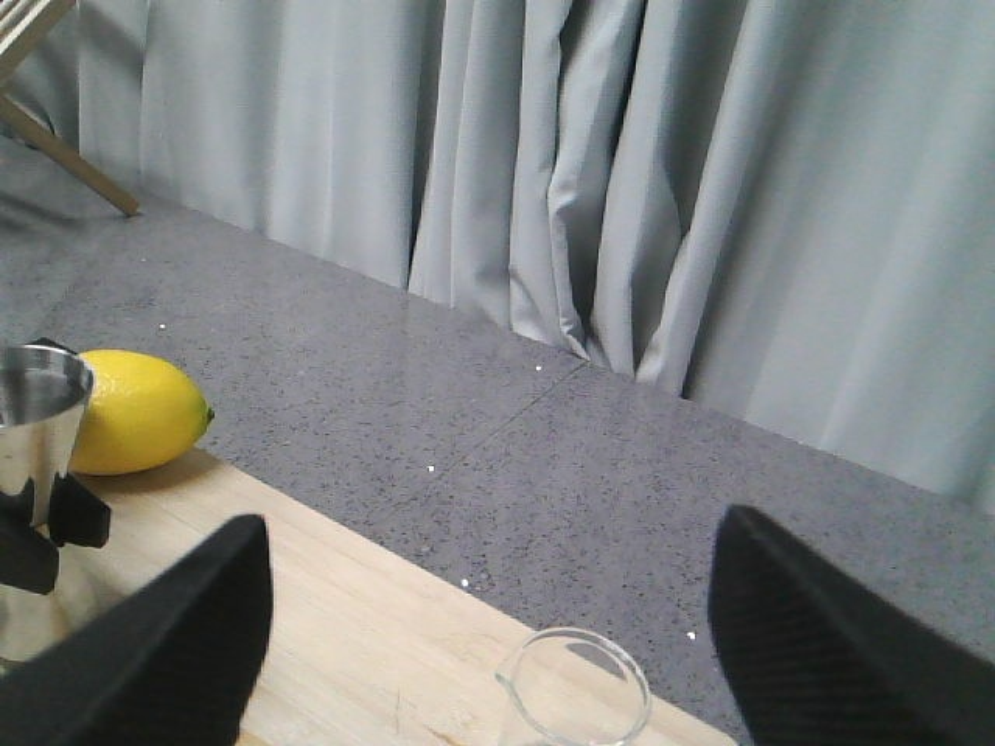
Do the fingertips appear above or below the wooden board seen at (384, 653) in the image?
The fingertips appear above the wooden board seen at (384, 653) in the image.
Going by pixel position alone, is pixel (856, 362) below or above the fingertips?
In the camera image, pixel (856, 362) is above the fingertips.
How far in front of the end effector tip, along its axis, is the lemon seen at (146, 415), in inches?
Something like 9.9 in.
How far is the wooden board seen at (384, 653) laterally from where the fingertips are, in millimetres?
From here, 49 mm left.
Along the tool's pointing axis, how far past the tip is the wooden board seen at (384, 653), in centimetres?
Approximately 16.7 cm.
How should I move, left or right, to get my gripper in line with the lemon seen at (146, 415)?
Left!
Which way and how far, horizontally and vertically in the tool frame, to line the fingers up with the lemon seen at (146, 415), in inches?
The gripper should go 6.9 in left and 3.6 in down.
